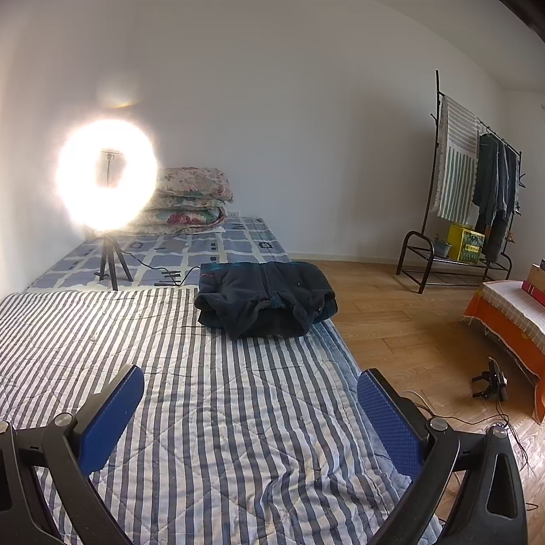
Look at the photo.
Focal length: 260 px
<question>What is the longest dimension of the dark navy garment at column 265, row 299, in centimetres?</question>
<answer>30.8</answer>
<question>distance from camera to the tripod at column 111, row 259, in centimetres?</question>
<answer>68.2</answer>
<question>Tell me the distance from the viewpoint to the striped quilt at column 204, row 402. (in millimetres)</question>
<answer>375</answer>
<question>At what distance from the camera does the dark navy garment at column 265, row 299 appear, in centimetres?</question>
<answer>54.7</answer>
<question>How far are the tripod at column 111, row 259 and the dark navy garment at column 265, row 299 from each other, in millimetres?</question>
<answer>459</answer>
